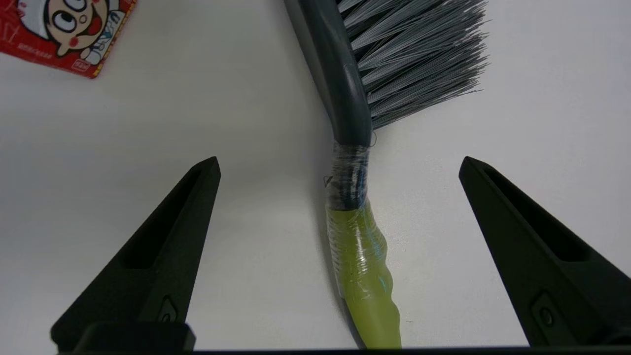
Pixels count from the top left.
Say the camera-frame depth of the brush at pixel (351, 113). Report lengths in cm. Estimated at 13.8 centimetres.
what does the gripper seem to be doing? Probably lining up to grab a brush
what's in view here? A brush with a green grip, part of a red carton with a cartoon face, and two black gripper fingers over a pale surface.
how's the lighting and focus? Lighting is a bit dim with soft shadows, but the middle of the shot is reasonably sharp.
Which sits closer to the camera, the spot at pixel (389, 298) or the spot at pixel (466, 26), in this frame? That would be the spot at pixel (466, 26).
